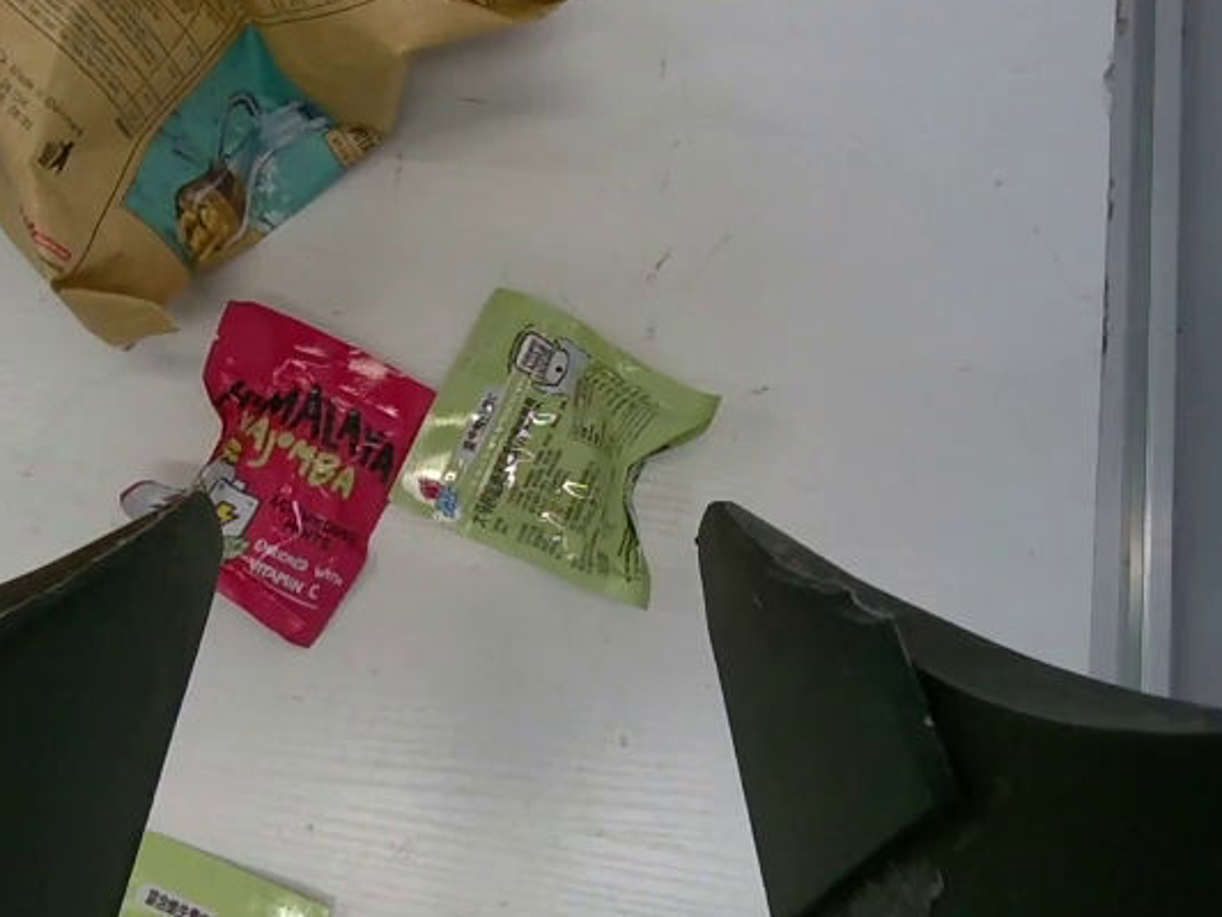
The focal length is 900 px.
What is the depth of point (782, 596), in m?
0.109
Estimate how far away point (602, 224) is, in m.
0.340
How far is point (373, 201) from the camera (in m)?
0.345
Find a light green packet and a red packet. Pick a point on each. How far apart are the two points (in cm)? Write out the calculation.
Light green packet: pixel (552, 444), depth ~ 32.2 cm
Red packet: pixel (299, 465), depth ~ 31.9 cm
Offset in the image plane ~ 9.0 cm
Depth offset = 32.2 - 31.9 = 0.3 cm
Distance = sqrt(offset in the image plane**2 + depth offset**2) = sqrt(9.0**2 + 0.3**2) = 9.0 cm
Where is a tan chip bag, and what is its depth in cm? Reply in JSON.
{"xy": [198, 44], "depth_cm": 27.8}
